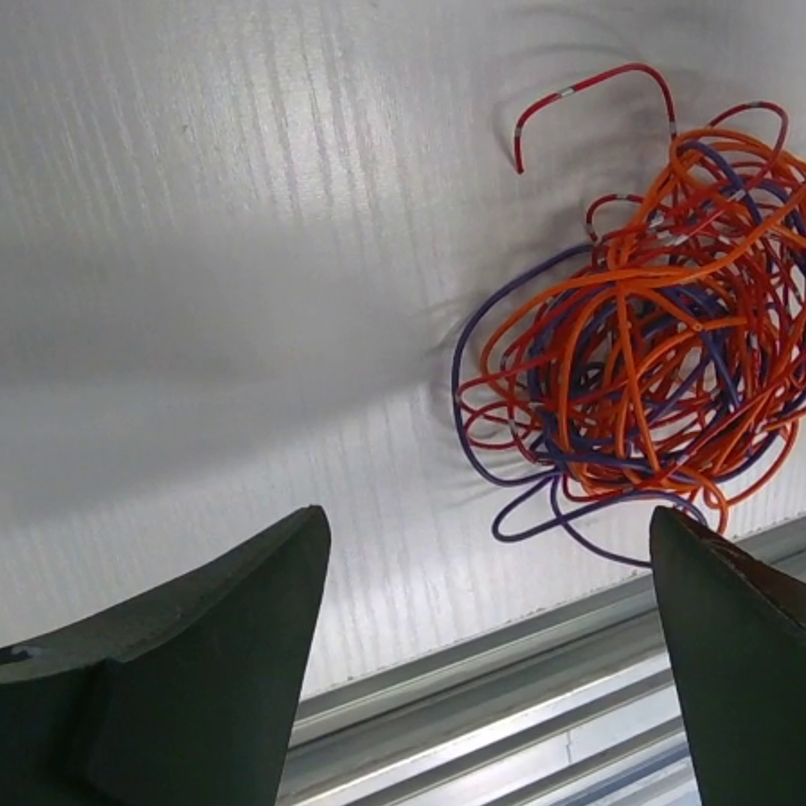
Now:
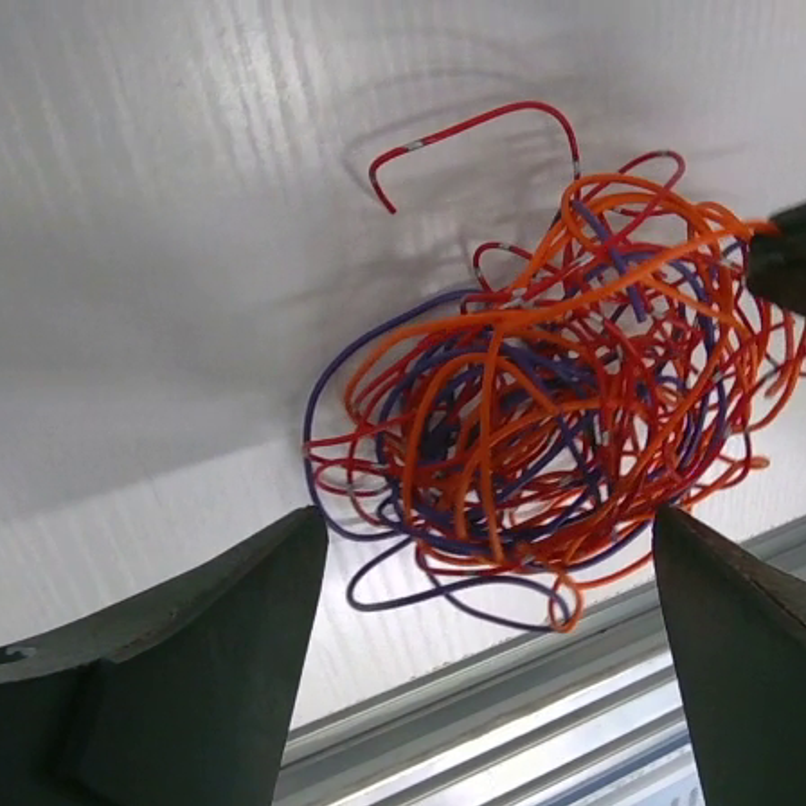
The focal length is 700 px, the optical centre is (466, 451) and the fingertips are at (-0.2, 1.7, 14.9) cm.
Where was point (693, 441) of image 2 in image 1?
[804, 357]
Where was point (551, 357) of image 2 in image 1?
[679, 288]
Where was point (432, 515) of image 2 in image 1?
[584, 443]
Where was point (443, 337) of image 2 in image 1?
[579, 279]
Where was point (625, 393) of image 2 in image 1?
[750, 311]
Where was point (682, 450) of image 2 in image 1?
[795, 367]
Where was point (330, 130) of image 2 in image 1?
[475, 99]
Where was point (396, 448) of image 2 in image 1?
[547, 386]
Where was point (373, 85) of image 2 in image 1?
[510, 58]
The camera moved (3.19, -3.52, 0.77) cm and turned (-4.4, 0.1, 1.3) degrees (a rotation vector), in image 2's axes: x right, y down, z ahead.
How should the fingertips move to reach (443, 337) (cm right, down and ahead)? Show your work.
Match in image 1: (579, 279)
Lens distortion: small
Without the rotation = (579, 279) rotated by (4.4, -0.1, -1.3) degrees = (576, 218)
Disparity in x = 576 − 443 = 133 px
Pixels from centre = 576 − 466 = 110 px
Depth = (focal length × move right − pixels from centre × move ahead) ÷ disparity = (700 × 3.19 − 110 × 0.77) ÷ 133 = (2233 − 84.7) ÷ 133 = 2148.3 ÷ 133 = 16.2 cm
Right of the camera = (x − centre x) × depth ÷ focal length = (443 − 466) × 16.2 ÷ 700 = -0.5 cm
Down from the camera = (y − centre y) × depth ÷ focal length = (337 − 451) × 16.2 ÷ 700 = -2.6 cm
From the fingertips = (right, down, depth) − fingertips = (-0.5, -2.6, 16.2) − (-0.2, 1.7, 14.9) = (-0.3, -4.3, 1.3) cm
Between the fingers? no
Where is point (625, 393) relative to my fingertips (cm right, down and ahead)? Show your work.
Match in image 1: (750, 311)
Lens distortion: small
Without the rotation = (750, 311) rotated by (4.4, -0.1, -1.3) degrees = (750, 248)
Disparity in y = 248 − 393 = -145 px
Pixels from centre = 248 − 451 = -203 px
Depth = (focal length × move down − pixels from centre × move ahead) ÷ disparity = (700 × (-3.52) − (-203) × 0.77) ÷ (-145) = (-2464 − (-156.31)) ÷ (-145) = -2307.69 ÷ (-145) = 15.9 cm
Right of the camera = (x − centre x) × depth ÷ focal length = (625 − 466) × 15.9 ÷ 700 = 3.6 cm
Down from the camera = (y − centre y) × depth ÷ focal length = (393 − 451) × 15.9 ÷ 700 = -1.3 cm
From the fingertips = (right, down, depth) − fingertips = (3.6, -1.3, 15.9) − (-0.2, 1.7, 14.9) = (3.8, -3.0, 1.0) cm
Between the fingers? no
